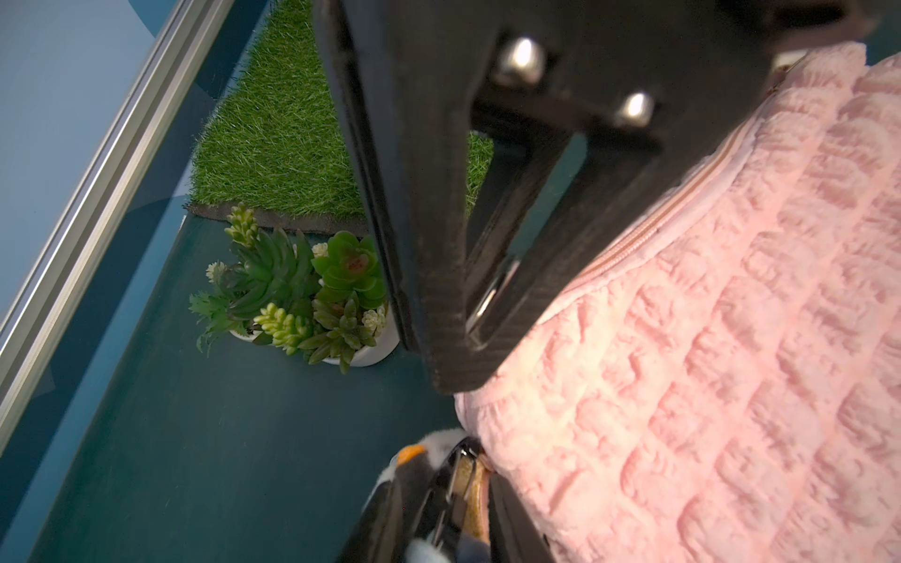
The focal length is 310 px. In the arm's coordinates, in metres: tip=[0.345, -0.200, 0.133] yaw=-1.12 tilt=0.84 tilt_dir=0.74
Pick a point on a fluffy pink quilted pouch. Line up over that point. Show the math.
Fluffy pink quilted pouch: at (686, 419)
Where the gripper would land: (502, 447)
Offset right in the picture ≈ 0.077 m
Offset up in the picture ≈ 0.016 m
Picture right, in the arm's axes = (cos(yaw), sin(yaw)) = (cos(-1.12), sin(-1.12)) = (0.436, -0.900)
Picture up, in the arm's axes = (-sin(yaw), cos(yaw)) = (0.900, 0.436)
Move = offset right · picture right + offset up · picture up = 0.077 · (0.436, -0.900) + 0.016 · (0.900, 0.436) = (0.048, -0.062) m
New position = tip + move = (0.345, -0.200) + (0.048, -0.062) = (0.393, -0.262) m
Length of the move = √(0.048² + (-0.062)²) = 0.078 m
Lined up before moving (within 0.02 m)? 0.078 ≥ 0.02, so no
